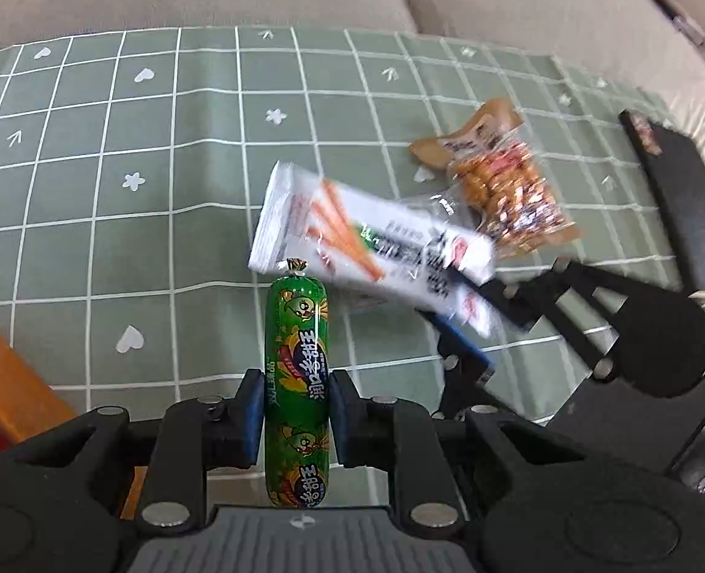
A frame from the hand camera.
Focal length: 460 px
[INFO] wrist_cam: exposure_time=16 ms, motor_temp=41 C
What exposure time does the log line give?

16 ms

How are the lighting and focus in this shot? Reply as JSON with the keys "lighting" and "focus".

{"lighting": "fairly even indoor-looking light", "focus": "slightly soft"}

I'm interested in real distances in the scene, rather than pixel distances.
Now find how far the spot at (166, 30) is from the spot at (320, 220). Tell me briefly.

approx 234 mm

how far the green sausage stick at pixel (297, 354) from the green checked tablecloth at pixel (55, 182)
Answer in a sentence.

They're about 210 mm apart.

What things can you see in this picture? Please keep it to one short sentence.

A green-wrapped stick, a white snack packet, a clear and brown snack bag, black gripper parts and a green checked cloth are in view.

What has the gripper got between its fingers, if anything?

A green-wrapped sausage-like stick

